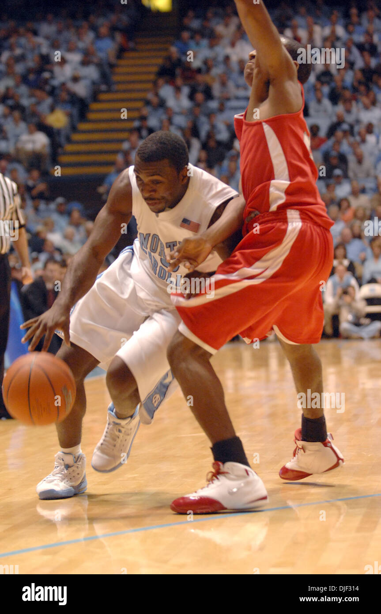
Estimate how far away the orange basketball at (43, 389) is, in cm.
292.8
